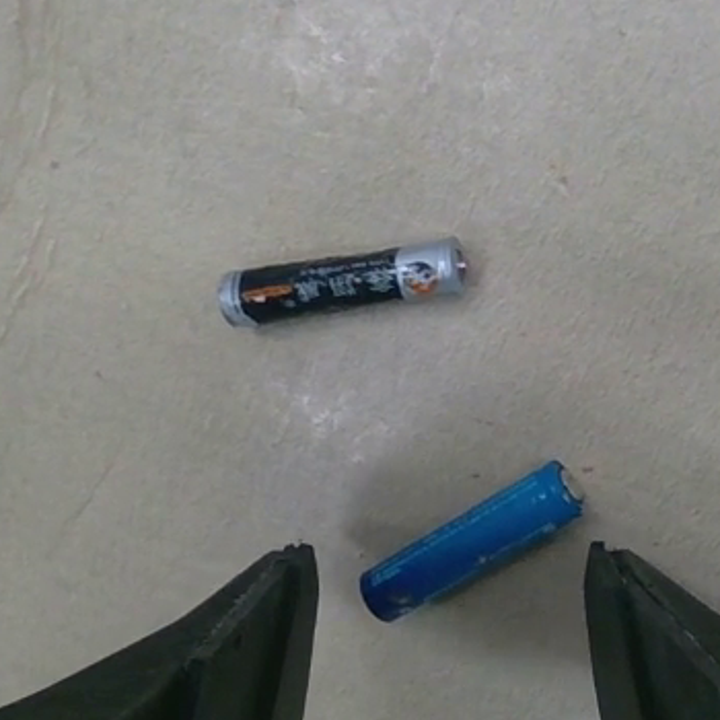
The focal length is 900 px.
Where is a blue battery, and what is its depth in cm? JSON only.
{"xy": [527, 513], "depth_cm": 14.9}
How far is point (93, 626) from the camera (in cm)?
18.6
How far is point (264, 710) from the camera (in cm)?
11.2
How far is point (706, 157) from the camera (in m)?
0.138
